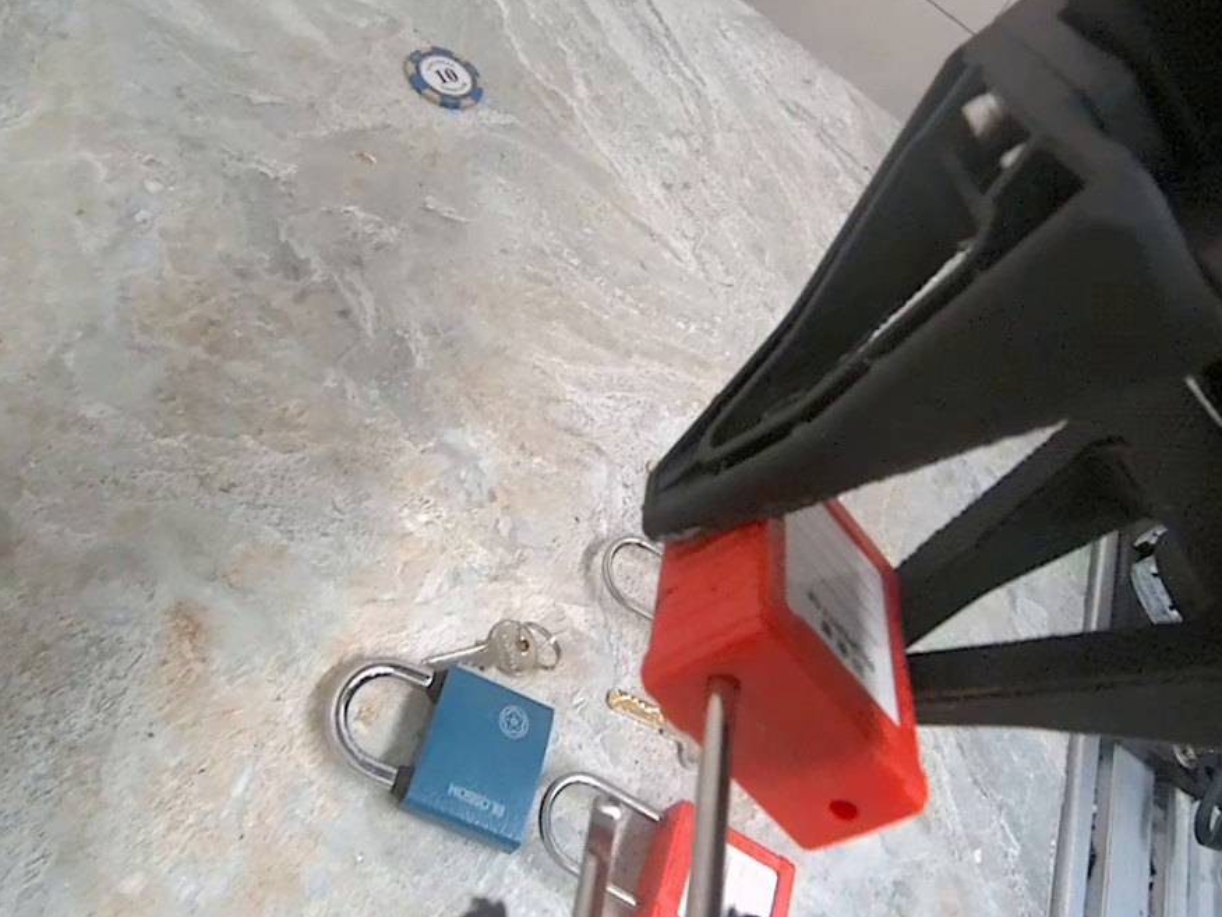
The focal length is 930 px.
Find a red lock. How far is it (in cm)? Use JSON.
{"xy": [779, 610], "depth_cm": 11.8}
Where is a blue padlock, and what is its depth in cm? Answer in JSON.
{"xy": [472, 778], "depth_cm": 29.0}
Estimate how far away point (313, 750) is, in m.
0.292
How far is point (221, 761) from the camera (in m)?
0.280
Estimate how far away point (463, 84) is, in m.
0.487
